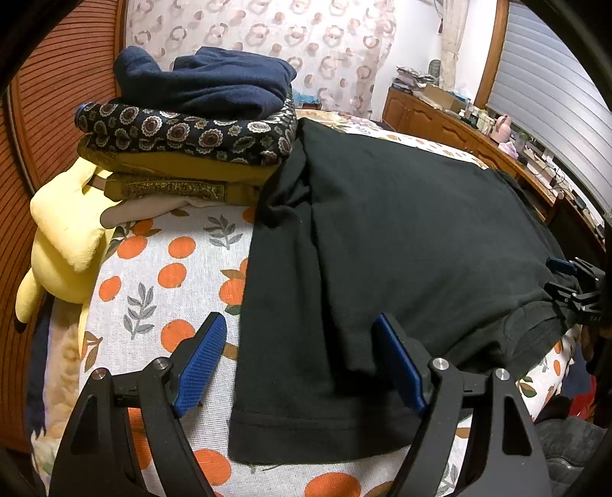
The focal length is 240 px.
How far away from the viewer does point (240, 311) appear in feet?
0.40

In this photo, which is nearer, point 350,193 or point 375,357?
point 375,357

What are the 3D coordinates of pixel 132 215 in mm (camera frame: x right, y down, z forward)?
(-128, -32, 147)

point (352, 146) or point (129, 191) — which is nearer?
point (129, 191)

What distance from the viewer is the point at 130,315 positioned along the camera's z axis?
10.7 cm

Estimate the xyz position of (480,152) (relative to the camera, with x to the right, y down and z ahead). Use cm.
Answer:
(107.3, -62.9, 101.0)

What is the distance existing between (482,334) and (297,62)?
2020mm

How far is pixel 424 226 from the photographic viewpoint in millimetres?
169

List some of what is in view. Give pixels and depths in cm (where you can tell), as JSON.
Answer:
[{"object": "yellow plush toy", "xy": [65, 229]}, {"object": "black T-shirt", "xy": [402, 237], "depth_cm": 15.7}, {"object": "wooden headboard", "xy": [57, 96]}, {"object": "orange-print bed sheet", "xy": [172, 275], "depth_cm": 12.9}]

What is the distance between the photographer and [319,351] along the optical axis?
0.11 m

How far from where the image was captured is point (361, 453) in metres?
0.08

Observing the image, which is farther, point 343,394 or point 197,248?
point 197,248

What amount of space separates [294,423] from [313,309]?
2.27 inches

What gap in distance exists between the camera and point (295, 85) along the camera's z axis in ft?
5.03

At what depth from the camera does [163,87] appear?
10.7 centimetres

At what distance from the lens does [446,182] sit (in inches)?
9.31

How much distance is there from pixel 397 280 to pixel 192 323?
118mm

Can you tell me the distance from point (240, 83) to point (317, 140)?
0.10 m
